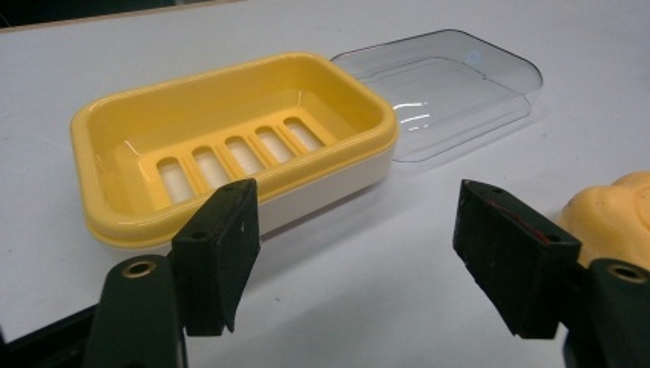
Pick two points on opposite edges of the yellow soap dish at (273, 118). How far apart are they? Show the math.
True size: about 12.7 cm
Opposite edges: (82, 189), (393, 114)
Size in the image = sqrt((393 - 82)^2 + (189 - 114)^2) = 320 px
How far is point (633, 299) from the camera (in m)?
0.05
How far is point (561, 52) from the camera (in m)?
0.29
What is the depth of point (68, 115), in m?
0.21
